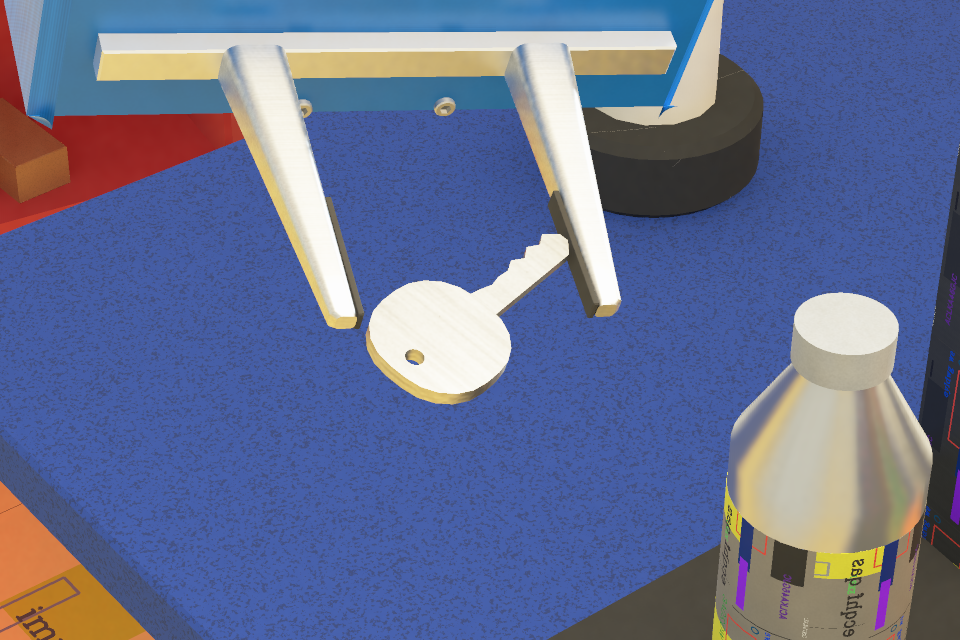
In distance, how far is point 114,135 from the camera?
2.35m

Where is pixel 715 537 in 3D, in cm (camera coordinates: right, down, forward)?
(8.2, 7.6, 88.3)

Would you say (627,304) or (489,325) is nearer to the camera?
(489,325)

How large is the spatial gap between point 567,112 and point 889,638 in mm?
286

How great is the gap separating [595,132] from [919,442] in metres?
0.31

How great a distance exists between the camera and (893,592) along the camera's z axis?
0.76 metres

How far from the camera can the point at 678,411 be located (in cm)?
93.9

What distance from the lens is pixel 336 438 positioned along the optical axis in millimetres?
924

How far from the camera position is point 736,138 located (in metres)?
1.03

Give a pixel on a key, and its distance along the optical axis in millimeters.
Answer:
(455, 328), 506 millimeters

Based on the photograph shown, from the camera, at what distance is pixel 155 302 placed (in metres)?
0.99

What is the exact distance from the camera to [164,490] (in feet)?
2.95

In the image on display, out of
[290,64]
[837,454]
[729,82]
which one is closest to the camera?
[290,64]

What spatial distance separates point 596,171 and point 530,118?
1.575 feet

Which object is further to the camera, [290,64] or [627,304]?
[627,304]

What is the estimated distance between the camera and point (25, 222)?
2248 millimetres

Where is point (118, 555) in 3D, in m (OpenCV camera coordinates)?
(-0.125, 0.082, 0.876)

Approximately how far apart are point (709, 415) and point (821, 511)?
20.7cm
